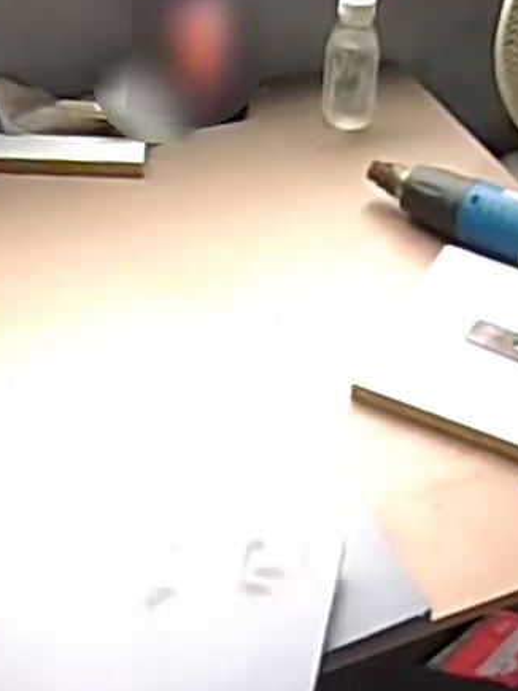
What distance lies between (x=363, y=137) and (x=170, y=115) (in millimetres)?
228

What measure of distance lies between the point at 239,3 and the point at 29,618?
0.800 meters

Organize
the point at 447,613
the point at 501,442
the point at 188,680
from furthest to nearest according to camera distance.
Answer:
1. the point at 501,442
2. the point at 447,613
3. the point at 188,680

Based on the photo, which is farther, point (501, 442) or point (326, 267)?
point (326, 267)

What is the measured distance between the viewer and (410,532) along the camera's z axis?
3.079 feet

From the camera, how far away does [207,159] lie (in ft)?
4.364

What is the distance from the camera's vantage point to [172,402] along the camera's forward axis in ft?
3.385

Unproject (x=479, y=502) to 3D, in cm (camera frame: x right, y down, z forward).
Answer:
(18.4, 13.2, 95.2)

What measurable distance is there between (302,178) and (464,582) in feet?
1.836

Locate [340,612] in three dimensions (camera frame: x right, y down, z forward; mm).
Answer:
(61, 198, 849)

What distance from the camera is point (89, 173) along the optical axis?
1.298m

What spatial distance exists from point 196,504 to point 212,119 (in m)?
0.632

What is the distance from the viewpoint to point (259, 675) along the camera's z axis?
0.750 metres

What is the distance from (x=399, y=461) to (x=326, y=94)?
564 millimetres

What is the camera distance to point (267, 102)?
1.410m

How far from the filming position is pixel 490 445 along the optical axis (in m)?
0.998

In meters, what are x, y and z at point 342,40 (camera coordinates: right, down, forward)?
(0.097, -0.349, 1.341)

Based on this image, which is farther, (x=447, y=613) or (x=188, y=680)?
(x=447, y=613)

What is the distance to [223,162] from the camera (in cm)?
132.6

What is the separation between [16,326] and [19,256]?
100mm

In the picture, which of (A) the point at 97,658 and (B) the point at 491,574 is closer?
(A) the point at 97,658

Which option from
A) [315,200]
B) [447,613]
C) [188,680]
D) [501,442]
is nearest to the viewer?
[188,680]

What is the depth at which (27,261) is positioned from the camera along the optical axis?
1176 mm
